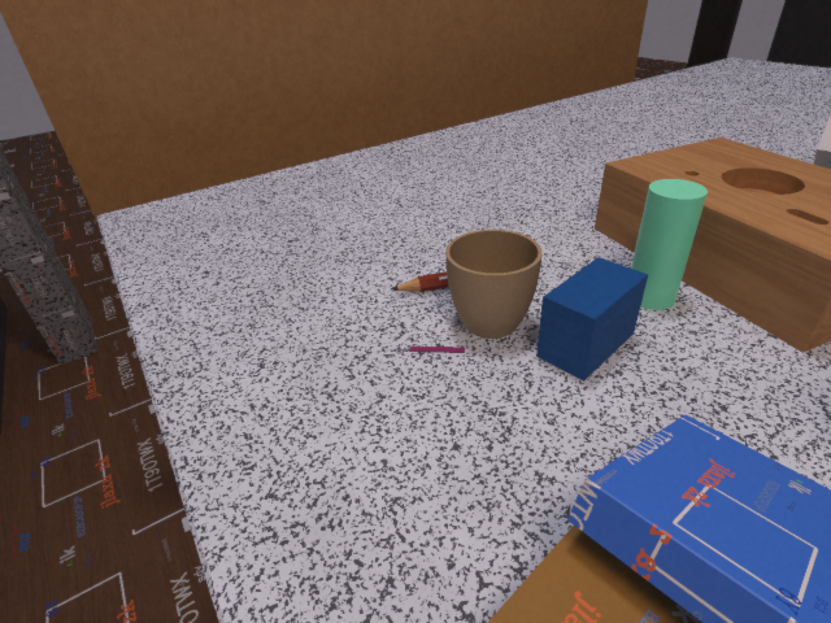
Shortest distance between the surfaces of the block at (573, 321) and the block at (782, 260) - 7 centimeters
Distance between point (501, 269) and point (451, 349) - 6 centimeters
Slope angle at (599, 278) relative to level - 0°
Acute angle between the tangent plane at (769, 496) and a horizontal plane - 24°
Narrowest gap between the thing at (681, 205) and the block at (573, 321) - 3 centimeters
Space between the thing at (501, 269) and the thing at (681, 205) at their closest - 6 centimeters
